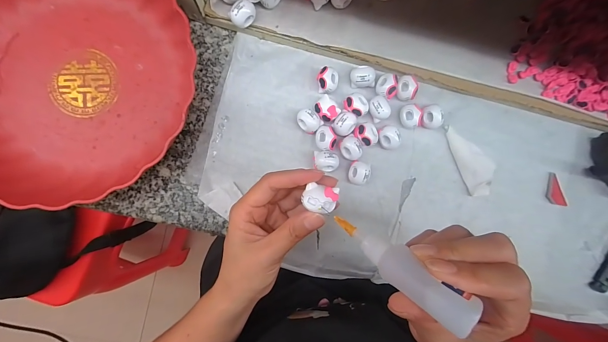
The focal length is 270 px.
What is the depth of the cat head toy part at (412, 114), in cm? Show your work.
Opposite edges: (410, 104), (410, 128)
True span ≈ 2.6 cm
Span in the image = 128 − 104 = 24 px
Distance from the camera = focal length × true span / span in the image = 270 × 2.6 / 24 = 29.2 cm
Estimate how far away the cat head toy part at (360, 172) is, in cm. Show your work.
Opposite edges: (358, 160), (358, 184)
True span ≈ 2.6 cm
Span in the image = 184 − 160 = 24 px
Distance from the camera = focal length × true span / span in the image = 270 × 2.6 / 24 = 29.2 cm
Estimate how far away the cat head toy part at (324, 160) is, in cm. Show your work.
Opposite edges: (313, 161), (339, 161)
True span ≈ 2.7 cm
Span in the image = 339 − 313 = 26 px
Distance from the camera = focal length × true span / span in the image = 270 × 2.7 / 26 = 28.0 cm
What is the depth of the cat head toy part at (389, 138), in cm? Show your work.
Opposite edges: (389, 125), (389, 149)
True span ≈ 2.5 cm
Span in the image = 149 − 125 = 24 px
Distance from the camera = focal length × true span / span in the image = 270 × 2.5 / 24 = 28.1 cm
